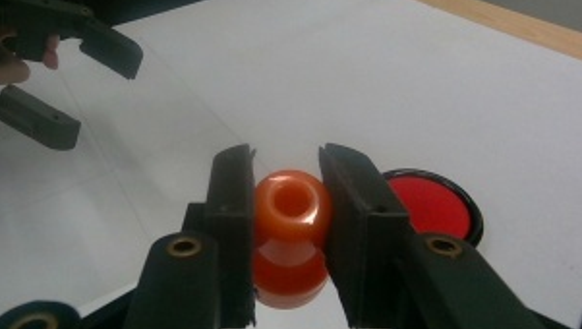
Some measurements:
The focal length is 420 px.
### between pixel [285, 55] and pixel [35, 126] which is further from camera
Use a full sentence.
Between pixel [285, 55] and pixel [35, 126], the one lying at greater depth is pixel [285, 55].

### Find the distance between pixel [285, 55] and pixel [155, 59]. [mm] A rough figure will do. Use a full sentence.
Taking depth into account, pixel [285, 55] and pixel [155, 59] are 131 mm apart.

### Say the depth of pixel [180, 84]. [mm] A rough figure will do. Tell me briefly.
The image puts pixel [180, 84] at a depth of 376 mm.

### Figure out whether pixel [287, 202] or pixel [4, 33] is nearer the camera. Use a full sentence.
Comparing how far pixel [4, 33] and pixel [287, 202] are from the camera, the nearer is pixel [287, 202].

